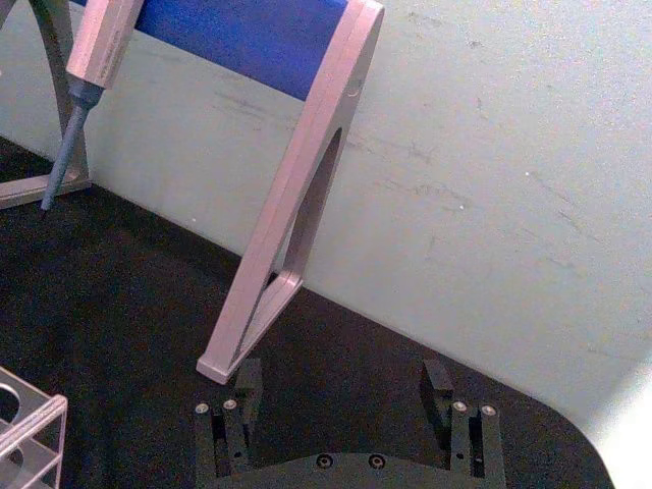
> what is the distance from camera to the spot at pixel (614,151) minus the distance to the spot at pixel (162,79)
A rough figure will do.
about -0.09 m
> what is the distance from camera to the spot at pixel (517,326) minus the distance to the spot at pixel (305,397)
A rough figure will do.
about 0.09 m
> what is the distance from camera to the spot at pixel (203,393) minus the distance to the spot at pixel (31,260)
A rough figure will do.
about -0.06 m
